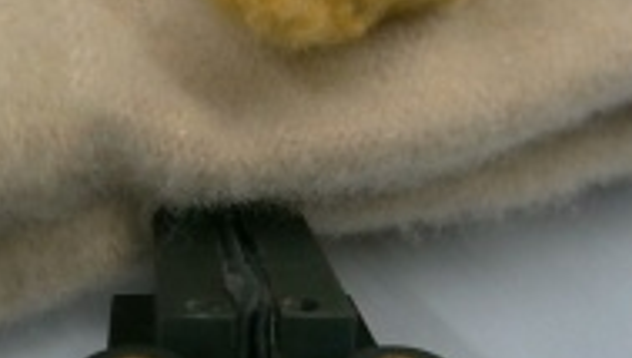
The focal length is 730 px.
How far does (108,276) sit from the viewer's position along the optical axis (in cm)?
9.7

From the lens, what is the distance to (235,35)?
0.097 m

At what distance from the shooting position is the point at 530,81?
4.58 inches

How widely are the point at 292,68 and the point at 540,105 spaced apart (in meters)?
0.041

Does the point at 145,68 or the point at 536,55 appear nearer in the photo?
the point at 145,68

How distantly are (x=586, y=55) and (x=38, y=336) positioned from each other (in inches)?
3.58

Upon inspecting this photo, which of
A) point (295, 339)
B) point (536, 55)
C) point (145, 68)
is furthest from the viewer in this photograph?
point (536, 55)

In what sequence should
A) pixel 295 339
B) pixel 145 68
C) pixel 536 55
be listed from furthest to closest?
pixel 536 55, pixel 145 68, pixel 295 339

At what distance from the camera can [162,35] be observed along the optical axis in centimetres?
10.4

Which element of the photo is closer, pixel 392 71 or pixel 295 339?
pixel 295 339

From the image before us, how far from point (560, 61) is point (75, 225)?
2.97 inches

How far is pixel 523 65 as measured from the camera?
118 mm

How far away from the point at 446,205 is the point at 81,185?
0.166 feet

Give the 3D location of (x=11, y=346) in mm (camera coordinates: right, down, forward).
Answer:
(-43, 24, 96)

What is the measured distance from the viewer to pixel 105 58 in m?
0.104

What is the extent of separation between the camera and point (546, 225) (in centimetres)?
12.7

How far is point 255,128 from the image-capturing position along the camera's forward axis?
9.1 centimetres

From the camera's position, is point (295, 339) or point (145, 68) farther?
point (145, 68)

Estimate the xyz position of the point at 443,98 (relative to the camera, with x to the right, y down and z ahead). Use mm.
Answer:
(16, -10, 103)

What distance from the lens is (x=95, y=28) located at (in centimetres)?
10.7

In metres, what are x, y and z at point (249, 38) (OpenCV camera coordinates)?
(-0.009, -0.018, 0.096)

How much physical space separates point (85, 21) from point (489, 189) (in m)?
0.064
